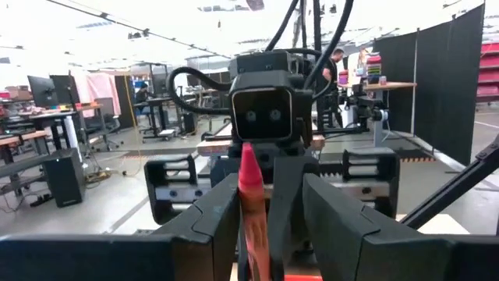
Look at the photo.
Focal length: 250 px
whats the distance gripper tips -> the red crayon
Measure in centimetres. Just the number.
2.5

